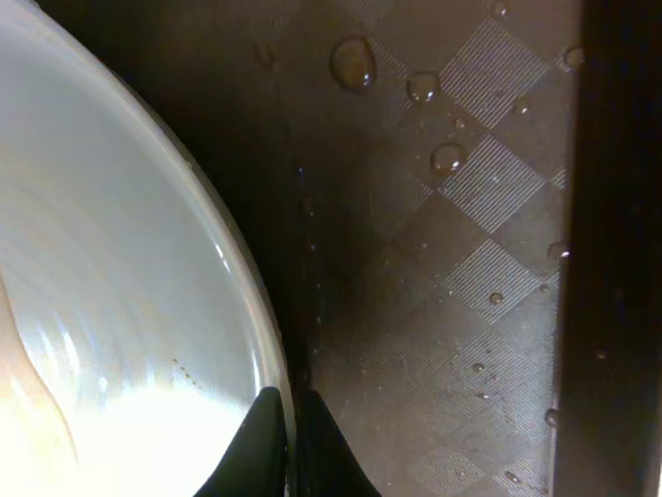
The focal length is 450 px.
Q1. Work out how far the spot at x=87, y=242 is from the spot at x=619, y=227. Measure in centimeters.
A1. It's about 10.9 centimeters.

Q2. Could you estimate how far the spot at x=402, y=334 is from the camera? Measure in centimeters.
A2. 9.3 centimeters.

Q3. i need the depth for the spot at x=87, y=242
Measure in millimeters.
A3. I'd estimate 102 millimeters.

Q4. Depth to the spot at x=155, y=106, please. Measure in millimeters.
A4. Somewhere near 86 millimeters.

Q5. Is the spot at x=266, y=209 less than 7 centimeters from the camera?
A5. No.

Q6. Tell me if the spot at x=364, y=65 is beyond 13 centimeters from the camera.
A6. No.

